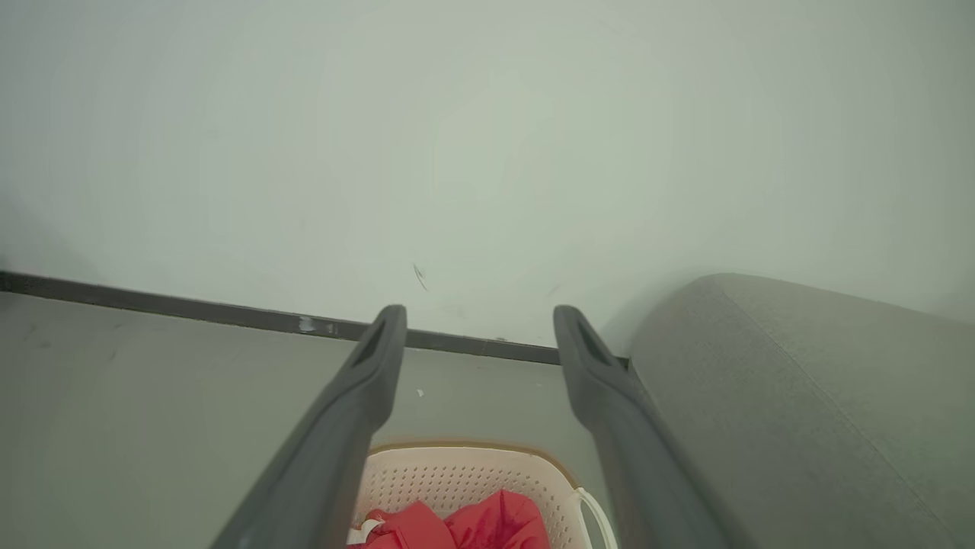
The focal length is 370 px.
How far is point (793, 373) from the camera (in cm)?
46.6
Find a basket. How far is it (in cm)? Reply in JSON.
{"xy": [445, 477], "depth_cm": 46.7}
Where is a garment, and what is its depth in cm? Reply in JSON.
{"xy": [499, 523], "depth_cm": 43.2}
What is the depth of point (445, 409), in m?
0.656
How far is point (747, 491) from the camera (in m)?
0.462
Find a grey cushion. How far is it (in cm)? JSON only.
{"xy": [807, 380], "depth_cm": 45.0}
